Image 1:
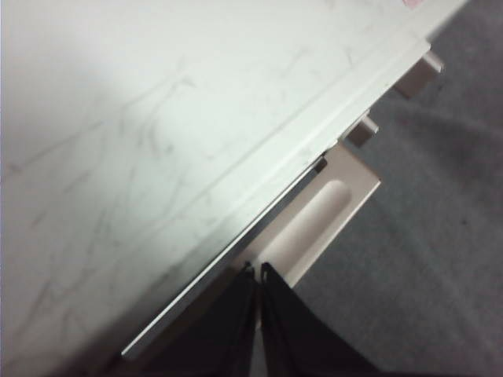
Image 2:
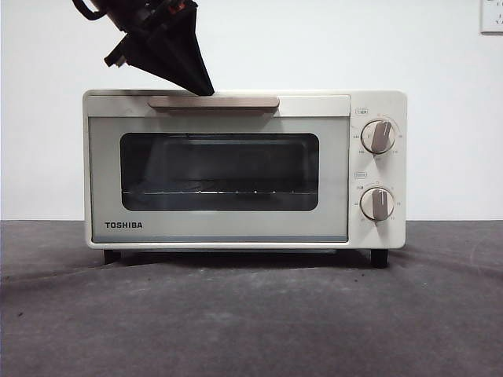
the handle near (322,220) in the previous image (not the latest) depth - 13.9 cm
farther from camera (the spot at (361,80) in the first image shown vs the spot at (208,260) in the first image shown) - The spot at (361,80) in the first image shown
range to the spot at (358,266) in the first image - 34.4 cm
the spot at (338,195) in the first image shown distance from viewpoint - 14.5 cm
